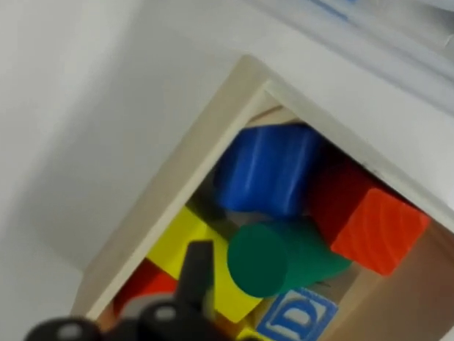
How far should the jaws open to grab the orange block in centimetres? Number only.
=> 2.9
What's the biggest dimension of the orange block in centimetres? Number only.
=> 4.5
